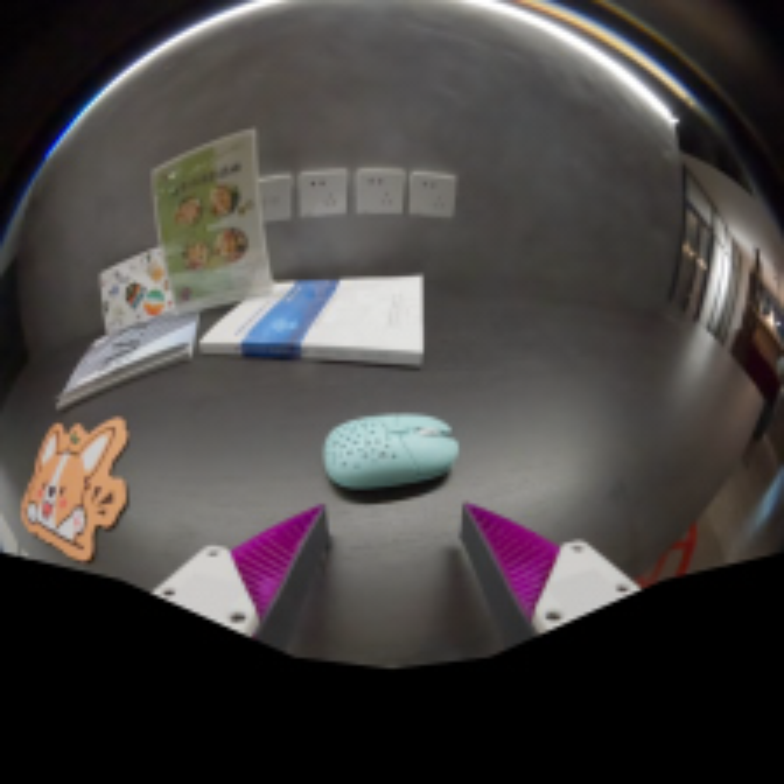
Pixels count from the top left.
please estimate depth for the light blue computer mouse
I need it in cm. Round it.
22
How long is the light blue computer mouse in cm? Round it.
10
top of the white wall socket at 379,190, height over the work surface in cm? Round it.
23
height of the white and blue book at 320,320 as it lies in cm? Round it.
3
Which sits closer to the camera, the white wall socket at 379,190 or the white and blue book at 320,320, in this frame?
white and blue book
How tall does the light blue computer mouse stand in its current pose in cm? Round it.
3
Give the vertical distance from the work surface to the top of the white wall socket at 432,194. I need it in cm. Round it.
23
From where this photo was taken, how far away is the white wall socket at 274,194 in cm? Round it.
44
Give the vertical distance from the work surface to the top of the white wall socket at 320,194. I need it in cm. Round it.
23
